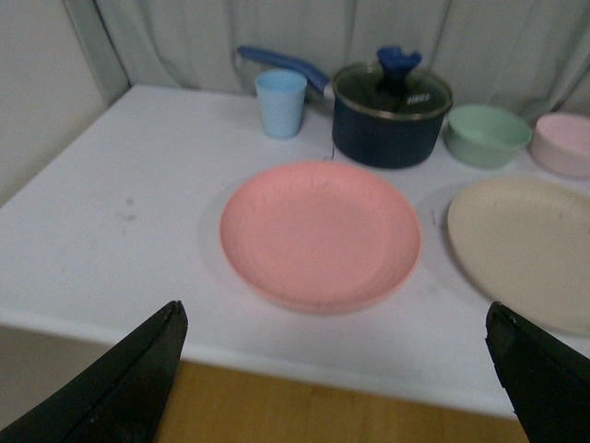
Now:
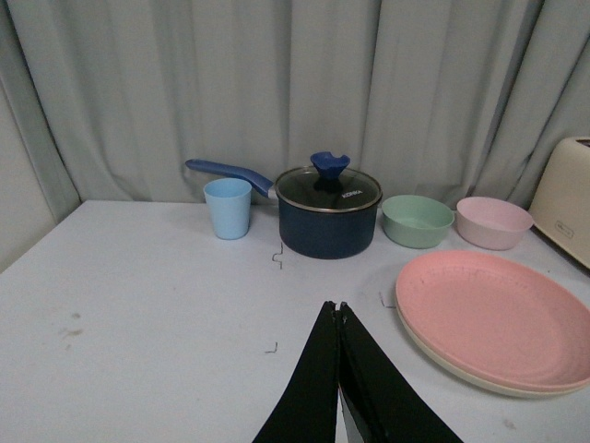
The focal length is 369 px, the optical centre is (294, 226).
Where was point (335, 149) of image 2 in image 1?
[406, 43]
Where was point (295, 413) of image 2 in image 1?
on the gripper
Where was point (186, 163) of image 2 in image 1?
[238, 50]
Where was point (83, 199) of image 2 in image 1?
[132, 83]
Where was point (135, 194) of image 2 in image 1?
[184, 80]
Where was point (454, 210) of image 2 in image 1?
[532, 128]
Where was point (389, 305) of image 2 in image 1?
[440, 225]
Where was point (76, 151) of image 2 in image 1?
[124, 29]
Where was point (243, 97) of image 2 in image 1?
out of view
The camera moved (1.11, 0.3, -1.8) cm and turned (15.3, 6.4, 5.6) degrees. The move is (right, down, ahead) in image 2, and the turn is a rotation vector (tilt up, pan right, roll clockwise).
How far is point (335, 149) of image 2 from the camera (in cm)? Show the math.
Same point in image 1: (406, 43)
Lens distortion: small
Corrected for the turn = (406, 43) rotated by (-15.3, -6.4, -5.6) degrees = (343, 150)
Shift in x = 343 - 335 = 8 px, too small to triangulate
Depth ~ 63.6 cm
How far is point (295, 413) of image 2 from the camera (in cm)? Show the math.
Same point in image 1: it moves with the camera, so can't triangulate
Depth ~ 6.3 cm
